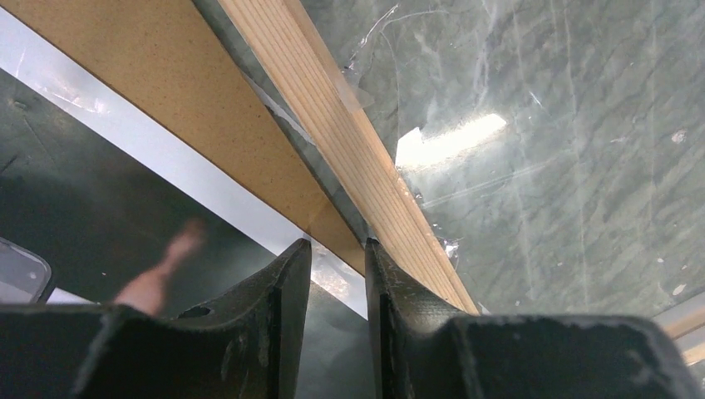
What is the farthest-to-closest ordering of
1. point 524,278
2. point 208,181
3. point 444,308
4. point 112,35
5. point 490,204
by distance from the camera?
point 524,278 > point 490,204 > point 208,181 > point 112,35 > point 444,308

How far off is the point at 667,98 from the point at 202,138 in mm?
189

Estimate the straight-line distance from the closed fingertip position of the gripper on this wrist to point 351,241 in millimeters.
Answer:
8

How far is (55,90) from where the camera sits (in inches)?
4.56

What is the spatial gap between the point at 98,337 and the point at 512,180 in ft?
0.511

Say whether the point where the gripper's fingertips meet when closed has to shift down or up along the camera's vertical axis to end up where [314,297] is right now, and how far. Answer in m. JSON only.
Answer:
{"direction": "down", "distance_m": 0.026}

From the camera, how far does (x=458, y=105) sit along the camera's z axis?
13.9cm

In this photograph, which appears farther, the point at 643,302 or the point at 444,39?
the point at 643,302

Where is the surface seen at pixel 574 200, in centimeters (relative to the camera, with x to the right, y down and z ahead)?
(10.3, 0.0, 16.4)

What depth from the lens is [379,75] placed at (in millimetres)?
130

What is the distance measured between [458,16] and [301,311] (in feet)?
0.380

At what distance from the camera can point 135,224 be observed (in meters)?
0.138

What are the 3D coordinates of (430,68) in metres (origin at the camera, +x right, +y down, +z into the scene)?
(0.029, -0.049, 0.131)

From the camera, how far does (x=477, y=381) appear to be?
0.101ft

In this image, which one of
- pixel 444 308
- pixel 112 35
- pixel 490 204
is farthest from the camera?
pixel 490 204

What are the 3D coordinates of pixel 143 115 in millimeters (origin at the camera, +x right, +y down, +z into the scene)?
(-72, -30, 123)

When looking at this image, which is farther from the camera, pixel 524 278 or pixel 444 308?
pixel 524 278

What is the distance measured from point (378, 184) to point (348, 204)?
15mm

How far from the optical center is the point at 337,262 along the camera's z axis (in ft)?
0.516

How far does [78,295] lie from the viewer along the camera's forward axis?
14.8 cm

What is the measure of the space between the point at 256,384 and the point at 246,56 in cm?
10.1

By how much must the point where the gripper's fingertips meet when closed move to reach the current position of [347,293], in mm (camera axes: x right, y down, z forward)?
(4, 24, 15)

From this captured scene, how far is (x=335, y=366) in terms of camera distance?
7.19 inches

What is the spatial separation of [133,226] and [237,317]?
0.316 ft

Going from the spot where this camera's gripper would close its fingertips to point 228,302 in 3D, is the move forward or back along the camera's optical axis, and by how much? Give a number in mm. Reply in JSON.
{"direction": "back", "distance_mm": 69}

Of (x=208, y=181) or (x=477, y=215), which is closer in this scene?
(x=208, y=181)

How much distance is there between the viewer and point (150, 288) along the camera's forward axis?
15.1cm
